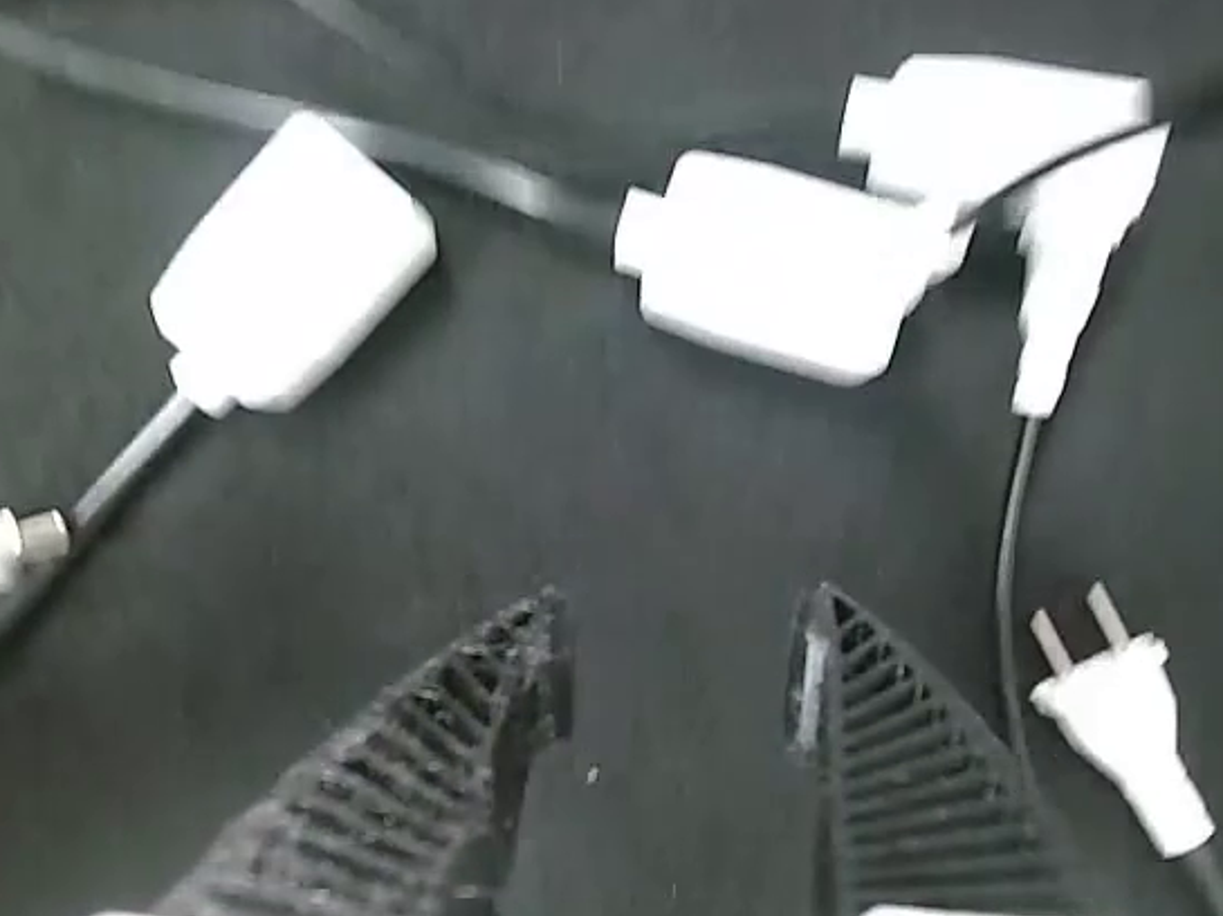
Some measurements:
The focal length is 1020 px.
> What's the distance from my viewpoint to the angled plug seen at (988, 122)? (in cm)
The z-distance from the camera to the angled plug seen at (988, 122) is 18.5 centimeters.
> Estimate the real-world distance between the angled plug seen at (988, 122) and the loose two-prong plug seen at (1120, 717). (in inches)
Taking depth into account, the angled plug seen at (988, 122) and the loose two-prong plug seen at (1120, 717) are 4.6 inches apart.
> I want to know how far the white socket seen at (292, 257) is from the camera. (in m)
In this image, the depth of the white socket seen at (292, 257) is roughly 0.190 meters.
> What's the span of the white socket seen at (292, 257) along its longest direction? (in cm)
A ruler laid along the white socket seen at (292, 257) would read about 5.9 centimeters.
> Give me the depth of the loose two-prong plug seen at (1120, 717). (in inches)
The camera is separated from the loose two-prong plug seen at (1120, 717) by 7.9 inches.
